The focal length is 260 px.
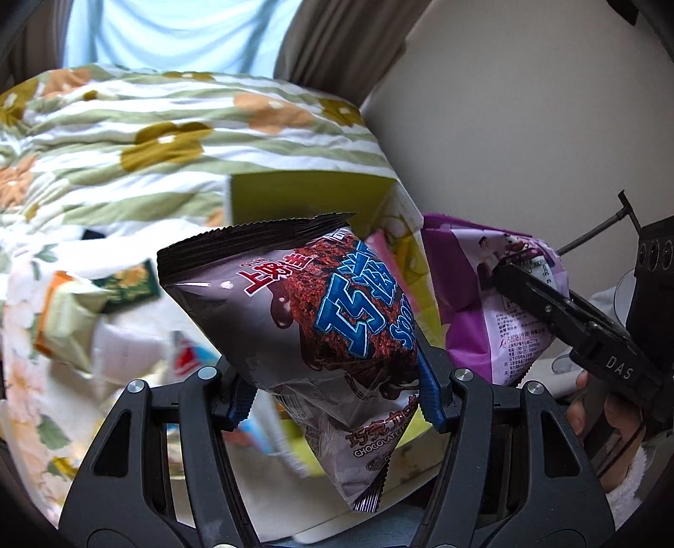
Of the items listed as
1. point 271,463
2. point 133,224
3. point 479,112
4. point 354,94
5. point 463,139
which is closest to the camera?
point 271,463

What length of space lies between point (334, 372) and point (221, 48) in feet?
4.97

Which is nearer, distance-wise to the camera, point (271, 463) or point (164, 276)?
point (164, 276)

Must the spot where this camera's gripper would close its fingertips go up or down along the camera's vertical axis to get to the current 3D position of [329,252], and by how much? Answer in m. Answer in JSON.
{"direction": "up", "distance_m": 0.037}

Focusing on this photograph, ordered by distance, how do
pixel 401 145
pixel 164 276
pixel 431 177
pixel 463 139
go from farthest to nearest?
pixel 401 145 > pixel 431 177 > pixel 463 139 > pixel 164 276

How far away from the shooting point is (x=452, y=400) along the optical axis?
6.9cm

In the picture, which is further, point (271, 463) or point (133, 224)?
point (133, 224)

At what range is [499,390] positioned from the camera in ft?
0.23

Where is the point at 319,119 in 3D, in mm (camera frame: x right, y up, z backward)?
(-71, 528, -897)

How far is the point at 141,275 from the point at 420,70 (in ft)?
4.24

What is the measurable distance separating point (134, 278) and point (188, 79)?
958mm

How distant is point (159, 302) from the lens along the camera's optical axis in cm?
26.9

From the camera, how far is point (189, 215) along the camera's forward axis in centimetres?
53.4

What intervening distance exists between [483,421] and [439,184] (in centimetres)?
102.9

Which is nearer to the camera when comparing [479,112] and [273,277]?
[273,277]

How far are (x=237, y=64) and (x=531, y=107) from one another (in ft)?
4.52

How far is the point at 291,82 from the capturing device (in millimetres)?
1120

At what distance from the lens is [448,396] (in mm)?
70

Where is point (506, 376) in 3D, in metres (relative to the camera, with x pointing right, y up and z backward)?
(0.093, -0.065, -0.110)

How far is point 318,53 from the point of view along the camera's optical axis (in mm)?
991

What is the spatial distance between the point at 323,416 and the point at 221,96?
0.99 meters

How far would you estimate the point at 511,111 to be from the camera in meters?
0.63

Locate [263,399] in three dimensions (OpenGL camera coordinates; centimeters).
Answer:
(-5.6, -10.7, -17.0)

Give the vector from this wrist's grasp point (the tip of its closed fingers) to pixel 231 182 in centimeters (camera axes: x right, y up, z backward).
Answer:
(-11.6, 11.8, -13.0)

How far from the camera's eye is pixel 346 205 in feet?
1.26

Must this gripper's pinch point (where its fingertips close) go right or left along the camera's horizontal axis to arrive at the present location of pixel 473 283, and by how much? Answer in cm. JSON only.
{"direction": "right", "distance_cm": 7.7}

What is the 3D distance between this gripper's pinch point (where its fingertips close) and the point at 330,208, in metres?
0.27
